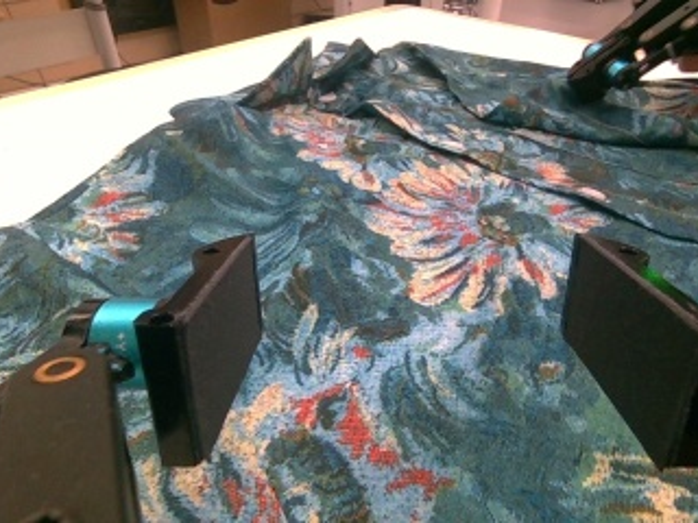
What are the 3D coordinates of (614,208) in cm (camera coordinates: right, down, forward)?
(13.1, -2.6, 22.6)

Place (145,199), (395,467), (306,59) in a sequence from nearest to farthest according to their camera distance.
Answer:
(395,467) < (145,199) < (306,59)

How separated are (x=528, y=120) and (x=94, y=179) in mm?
260

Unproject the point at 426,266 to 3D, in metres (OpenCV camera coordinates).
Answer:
(0.032, 0.002, 0.190)

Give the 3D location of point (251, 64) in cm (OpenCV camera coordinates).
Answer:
(-8.4, -17.3, 41.5)

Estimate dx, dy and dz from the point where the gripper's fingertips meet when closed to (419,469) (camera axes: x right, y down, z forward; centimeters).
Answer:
(0.3, 4.8, 1.0)

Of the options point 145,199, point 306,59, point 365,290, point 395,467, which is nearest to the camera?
point 395,467

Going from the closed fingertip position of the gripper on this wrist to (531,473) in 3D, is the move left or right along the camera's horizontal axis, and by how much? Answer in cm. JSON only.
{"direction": "right", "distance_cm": 3.2}

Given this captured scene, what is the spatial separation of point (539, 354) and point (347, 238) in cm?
8.9

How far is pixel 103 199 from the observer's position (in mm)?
221

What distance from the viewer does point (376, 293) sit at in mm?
178

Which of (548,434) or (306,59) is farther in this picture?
(306,59)

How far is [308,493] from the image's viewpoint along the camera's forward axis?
11.8cm

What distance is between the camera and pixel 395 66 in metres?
0.379

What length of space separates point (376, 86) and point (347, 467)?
293mm

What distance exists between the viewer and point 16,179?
0.247 m

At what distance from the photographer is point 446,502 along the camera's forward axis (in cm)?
11.5

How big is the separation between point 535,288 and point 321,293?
8.1 cm

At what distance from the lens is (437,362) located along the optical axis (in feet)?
0.493

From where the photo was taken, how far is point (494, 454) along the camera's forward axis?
125mm

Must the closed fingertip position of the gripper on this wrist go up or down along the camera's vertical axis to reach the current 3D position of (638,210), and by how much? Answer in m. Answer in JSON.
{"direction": "up", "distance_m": 0.032}

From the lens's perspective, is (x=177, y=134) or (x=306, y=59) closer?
(x=177, y=134)

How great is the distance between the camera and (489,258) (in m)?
0.195

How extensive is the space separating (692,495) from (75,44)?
183.7 centimetres

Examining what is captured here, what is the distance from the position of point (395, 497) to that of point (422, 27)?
2.071 ft

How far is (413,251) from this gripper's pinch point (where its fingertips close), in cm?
9.0

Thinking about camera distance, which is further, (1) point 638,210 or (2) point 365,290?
(1) point 638,210
